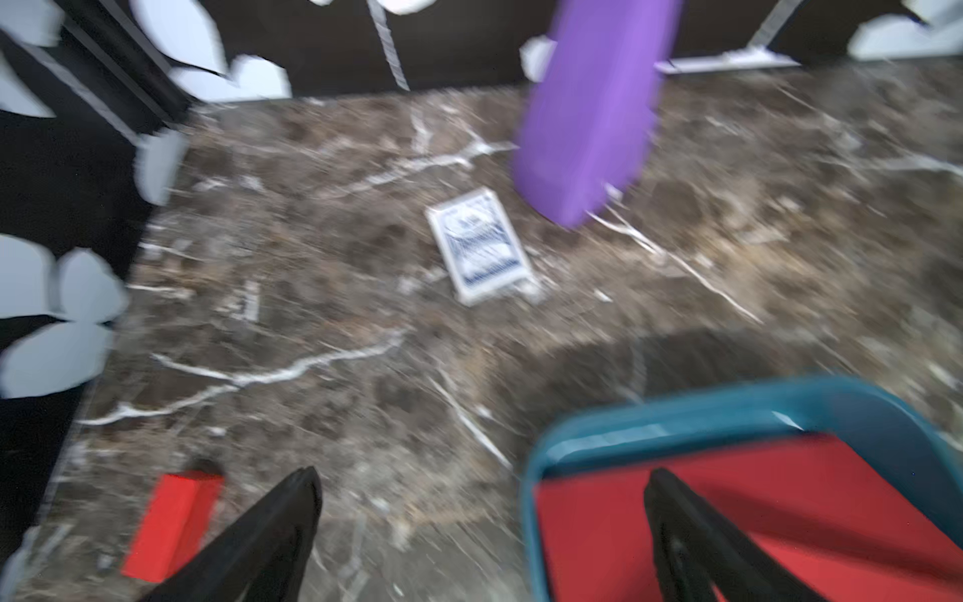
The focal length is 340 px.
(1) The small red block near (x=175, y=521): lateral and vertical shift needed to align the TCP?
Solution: Go 8.1 in to the left and 6.0 in down.
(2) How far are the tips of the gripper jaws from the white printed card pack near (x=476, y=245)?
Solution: Close to 9.2 in.
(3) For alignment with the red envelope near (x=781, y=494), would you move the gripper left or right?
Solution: The answer is right.
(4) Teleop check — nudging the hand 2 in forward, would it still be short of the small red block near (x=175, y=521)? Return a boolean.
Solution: True
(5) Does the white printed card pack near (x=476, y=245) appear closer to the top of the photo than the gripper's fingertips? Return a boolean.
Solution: True.
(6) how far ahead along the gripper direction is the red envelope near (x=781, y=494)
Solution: Close to 2.8 in.
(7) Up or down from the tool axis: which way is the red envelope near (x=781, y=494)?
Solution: For pointing at the red envelope near (x=781, y=494), the required vertical shift in the gripper's frame is down.
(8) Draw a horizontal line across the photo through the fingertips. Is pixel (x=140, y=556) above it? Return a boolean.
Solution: False.
